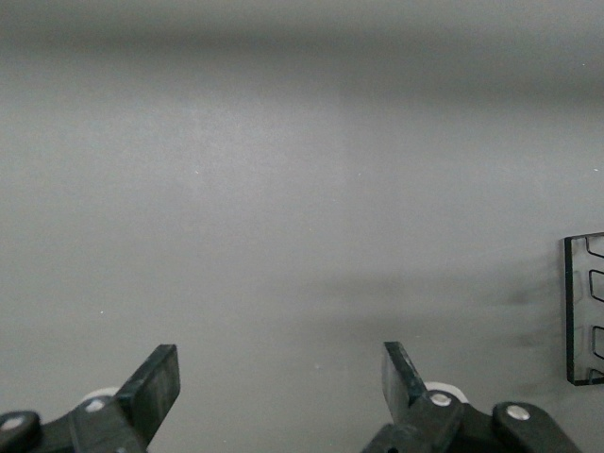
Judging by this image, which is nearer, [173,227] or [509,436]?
[509,436]

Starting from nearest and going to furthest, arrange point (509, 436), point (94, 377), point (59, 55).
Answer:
point (509, 436)
point (59, 55)
point (94, 377)

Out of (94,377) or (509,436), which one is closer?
(509,436)

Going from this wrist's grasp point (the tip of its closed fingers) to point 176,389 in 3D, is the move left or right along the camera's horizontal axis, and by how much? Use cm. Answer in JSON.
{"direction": "left", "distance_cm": 4.2}

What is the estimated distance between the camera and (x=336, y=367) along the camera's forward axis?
54.2cm

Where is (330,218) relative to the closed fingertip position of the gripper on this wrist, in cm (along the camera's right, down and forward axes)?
(4.7, -8.0, 36.2)

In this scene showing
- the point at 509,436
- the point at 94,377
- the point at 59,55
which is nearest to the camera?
the point at 509,436

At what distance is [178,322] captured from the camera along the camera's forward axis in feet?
1.752

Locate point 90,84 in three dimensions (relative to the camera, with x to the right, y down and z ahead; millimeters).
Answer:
(-301, -205, 508)

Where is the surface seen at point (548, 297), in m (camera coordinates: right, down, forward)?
(0.363, 0.100, 0.539)

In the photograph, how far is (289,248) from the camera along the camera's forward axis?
52.9 centimetres

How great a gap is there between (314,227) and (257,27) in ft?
0.954

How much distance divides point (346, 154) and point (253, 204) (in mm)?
151

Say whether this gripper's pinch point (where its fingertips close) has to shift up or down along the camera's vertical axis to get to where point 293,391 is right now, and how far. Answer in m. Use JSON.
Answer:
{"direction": "down", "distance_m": 0.177}

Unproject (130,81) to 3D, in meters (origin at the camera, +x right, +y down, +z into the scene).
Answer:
(-0.244, -0.209, 0.509)

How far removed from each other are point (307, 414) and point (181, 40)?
57.1 centimetres

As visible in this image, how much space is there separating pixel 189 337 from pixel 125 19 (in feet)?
1.504

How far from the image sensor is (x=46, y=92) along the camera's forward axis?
50.8 cm

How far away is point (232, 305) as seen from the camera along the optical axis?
53.3cm

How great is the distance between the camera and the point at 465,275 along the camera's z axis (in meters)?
0.535

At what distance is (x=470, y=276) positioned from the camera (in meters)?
0.535

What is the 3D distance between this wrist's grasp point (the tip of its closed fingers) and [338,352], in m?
0.399

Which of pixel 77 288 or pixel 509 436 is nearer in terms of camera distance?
pixel 509 436

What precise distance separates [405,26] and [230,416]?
0.619 m

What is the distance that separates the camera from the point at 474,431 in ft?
0.326

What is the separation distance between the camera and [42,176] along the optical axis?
1.692ft

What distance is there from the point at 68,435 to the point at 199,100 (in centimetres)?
48.3
